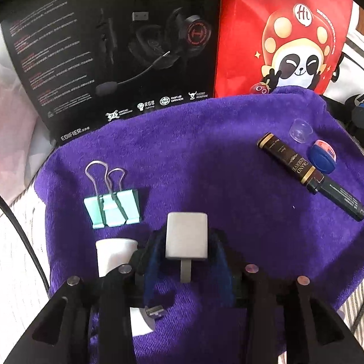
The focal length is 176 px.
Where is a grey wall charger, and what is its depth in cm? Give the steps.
Position in the image: (186, 238)
Edge pixels: (165, 248), (207, 248)
Size in the image = 207 - 165 = 42 px
True size: about 2.5 cm
Depth = focal length * true size / size in the image = 176 * 2.5 / 42 = 10.5 cm
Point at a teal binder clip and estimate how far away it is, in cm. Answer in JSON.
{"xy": [112, 205], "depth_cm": 12.3}
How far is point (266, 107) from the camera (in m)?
0.172
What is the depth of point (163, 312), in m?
0.095
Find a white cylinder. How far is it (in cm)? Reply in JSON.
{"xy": [113, 254], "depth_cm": 9.7}
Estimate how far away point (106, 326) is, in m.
0.043
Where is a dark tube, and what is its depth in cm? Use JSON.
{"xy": [309, 175], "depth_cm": 13.6}
